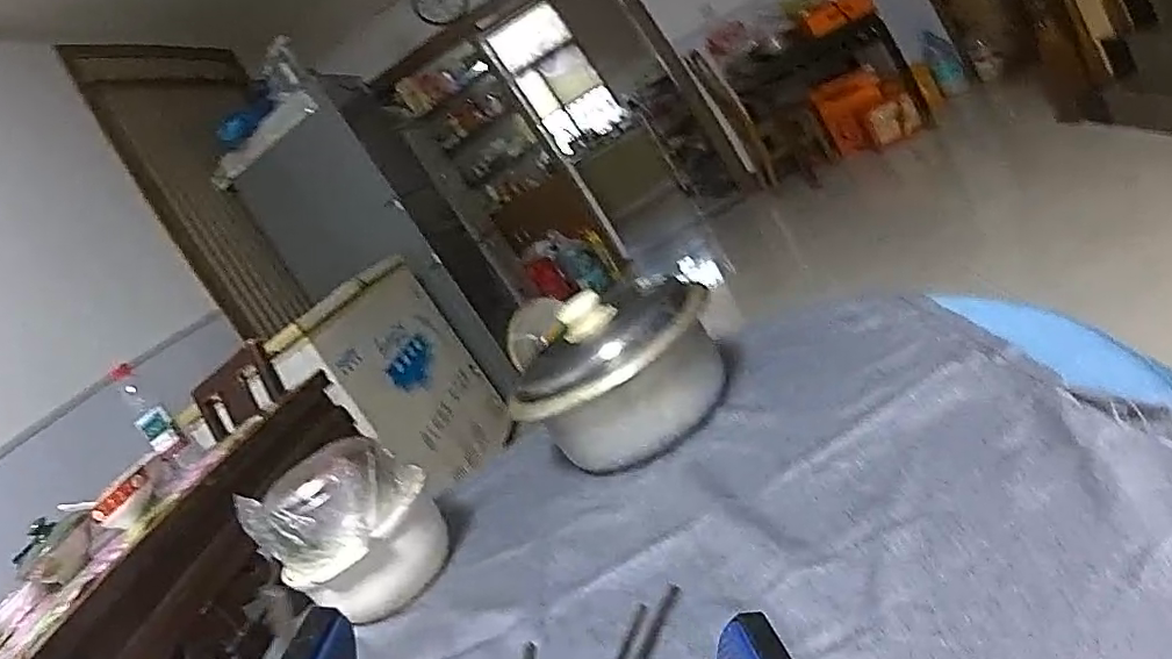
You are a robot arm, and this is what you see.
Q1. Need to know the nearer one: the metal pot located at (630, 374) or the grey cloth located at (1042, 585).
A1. the grey cloth

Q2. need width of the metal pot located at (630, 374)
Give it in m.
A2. 0.194 m

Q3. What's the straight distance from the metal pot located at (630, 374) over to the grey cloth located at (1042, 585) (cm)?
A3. 37.0 cm

